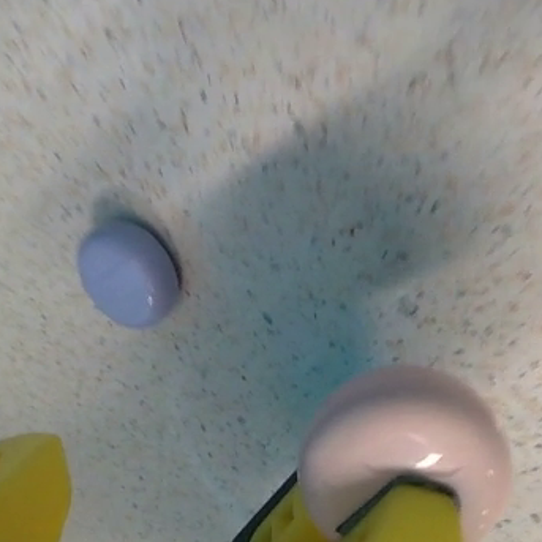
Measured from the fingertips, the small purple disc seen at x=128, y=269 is 0.18 m away.
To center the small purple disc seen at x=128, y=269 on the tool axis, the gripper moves 0.07 m left and 0.05 m down.
